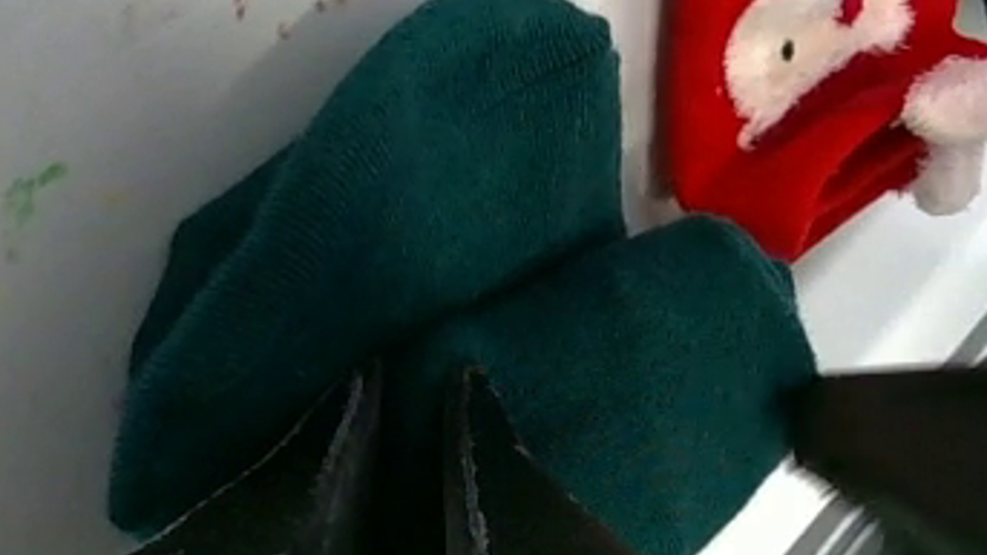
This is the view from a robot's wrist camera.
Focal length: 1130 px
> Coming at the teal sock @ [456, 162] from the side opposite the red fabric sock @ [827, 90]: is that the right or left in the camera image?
left
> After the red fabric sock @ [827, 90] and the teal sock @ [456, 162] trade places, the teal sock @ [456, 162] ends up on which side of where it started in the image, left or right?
right
